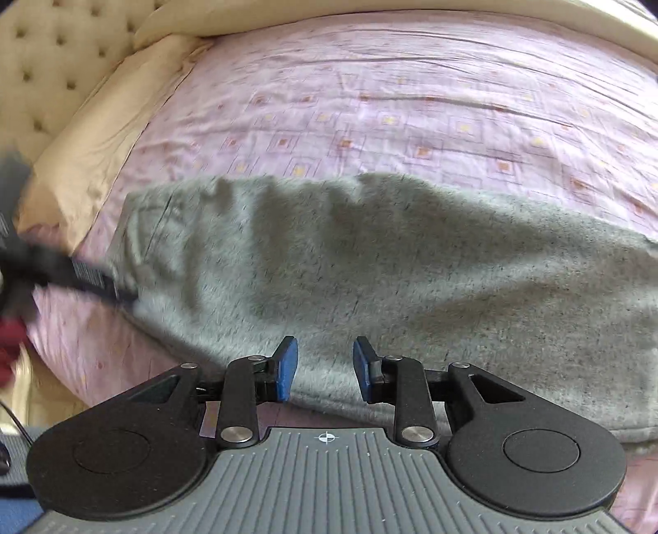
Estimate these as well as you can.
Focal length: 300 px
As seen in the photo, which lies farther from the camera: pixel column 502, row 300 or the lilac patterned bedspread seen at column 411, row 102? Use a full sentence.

Comparing how far pixel column 502, row 300 and the lilac patterned bedspread seen at column 411, row 102 are from the camera, the farther is the lilac patterned bedspread seen at column 411, row 102.

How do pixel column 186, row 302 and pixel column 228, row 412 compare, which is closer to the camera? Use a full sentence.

Depth-wise, of pixel column 186, row 302 and pixel column 228, row 412, the nearer is pixel column 228, row 412.

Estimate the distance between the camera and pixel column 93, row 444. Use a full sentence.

Pixel column 93, row 444 has a depth from the camera of 44 mm.

